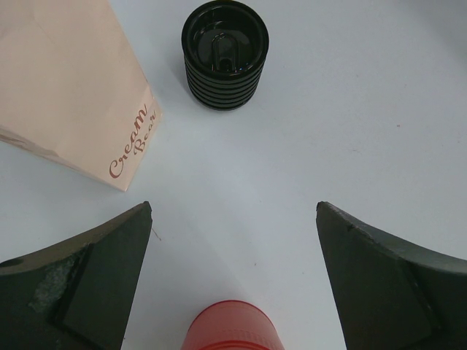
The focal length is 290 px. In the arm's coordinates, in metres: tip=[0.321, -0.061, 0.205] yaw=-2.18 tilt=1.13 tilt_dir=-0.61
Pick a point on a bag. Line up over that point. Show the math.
Bag: pixel (66, 87)
Spot straight below the gripper: (235, 232)
Gap right in the image ≈ -0.110 m
Gap up in the image ≈ 0.084 m
Image right, in the arm's axes = (cos(yaw), sin(yaw)) = (cos(-2.18), sin(-2.18)) = (-0.572, -0.820)
Image up, in the arm's axes = (-sin(yaw), cos(yaw)) = (0.820, -0.572)
Move = gap right × image right + gap up × image up = -0.110 × (-0.572, -0.820) + 0.084 × (0.820, -0.572) = (0.132, 0.042) m
New position = tip + move = (0.321, -0.061) + (0.132, 0.042) = (0.453, -0.019) m
Length of the move = √(0.132² + 0.042²) = 0.139 m
Lined up to begin with (within 0.02 m)? 0.139 ≥ 0.02, so no
